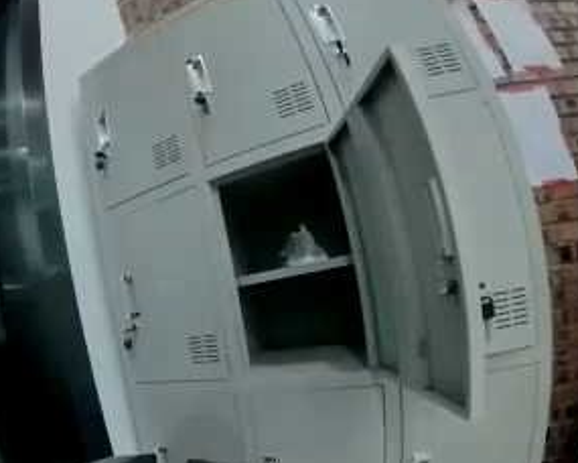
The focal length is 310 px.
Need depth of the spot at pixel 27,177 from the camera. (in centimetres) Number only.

54.0

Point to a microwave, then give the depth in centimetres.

Not in this picture.

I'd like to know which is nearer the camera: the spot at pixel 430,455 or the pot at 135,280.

Not found.

